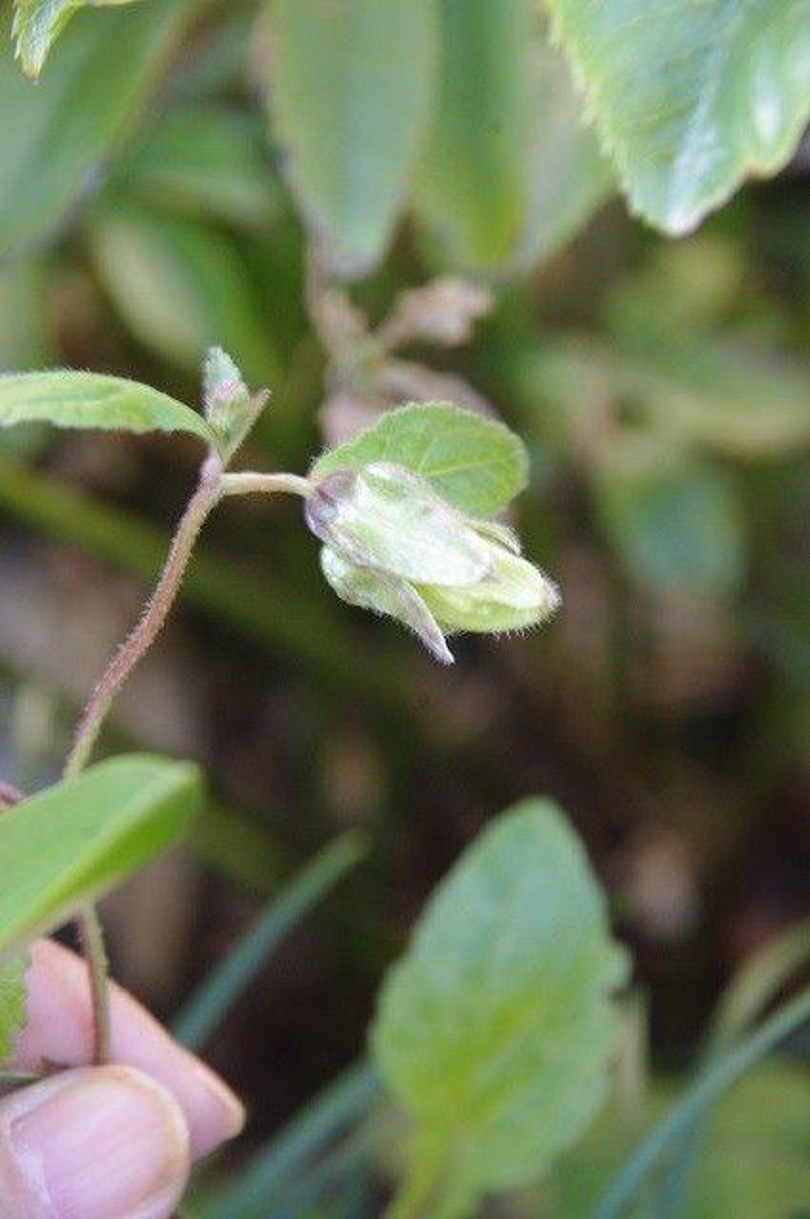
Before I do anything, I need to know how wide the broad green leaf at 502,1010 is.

27 millimetres

